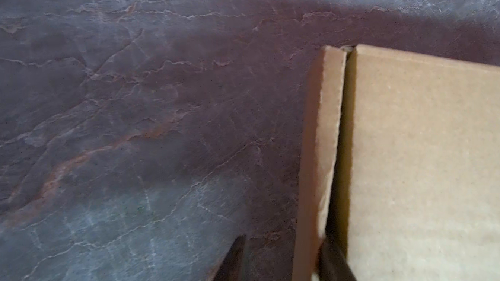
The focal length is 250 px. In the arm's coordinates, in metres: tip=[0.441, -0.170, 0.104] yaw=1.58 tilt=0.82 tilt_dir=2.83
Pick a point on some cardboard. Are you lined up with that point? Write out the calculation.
Cardboard: pixel (488, 197)
Spot straight below the gripper: (238, 220)
Gap right in the image ~ 0.091 m
Gap up in the image ~ 0.016 m
Image right, in the arm's axes = (cos(yaw), sin(yaw)) = (cos(1.58), sin(1.58)) = (-0.009, 1.000)
Image up, in the arm's axes = (-sin(yaw), cos(yaw)) = (-1.000, -0.009)
Move = gap right * image right + gap up * image up = 0.091 * (-0.009, 1.000) + 0.016 * (-1.000, -0.009) = (-0.017, 0.091) m
Target = tip + move = (0.441, -0.170) + (-0.017, 0.091) = (0.424, -0.079) m
Length of the move = sqrt((-0.017)**2 + 0.091**2) = 0.093 m
Lined up (within 0.02 m)? 0.093 >= 0.02, so no
